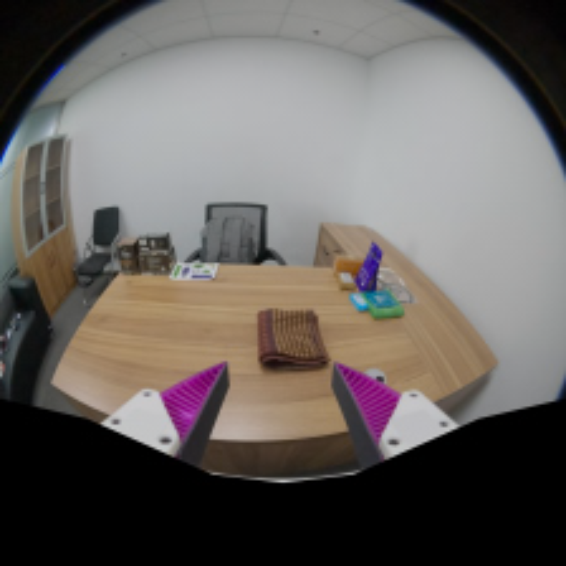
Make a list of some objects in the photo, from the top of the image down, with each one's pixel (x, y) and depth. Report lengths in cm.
- black office chair: [256, 216]; 141.6 cm
- gray backpack: [223, 238]; 128.1 cm
- brown cardboard box: [157, 243]; 75.3 cm
- brown cardboard box: [130, 246]; 71.9 cm
- wooden cabinet: [327, 248]; 151.0 cm
- black office chair: [99, 256]; 158.6 cm
- brown cardboard box: [152, 264]; 78.0 cm
- brown cardboard box: [344, 266]; 94.4 cm
- white paper booklet: [183, 271]; 85.8 cm
- purple snack bag: [367, 274]; 84.1 cm
- blue packet: [357, 299]; 78.1 cm
- green plastic packet: [382, 304]; 75.1 cm
- brown folded cloth: [286, 339]; 55.6 cm

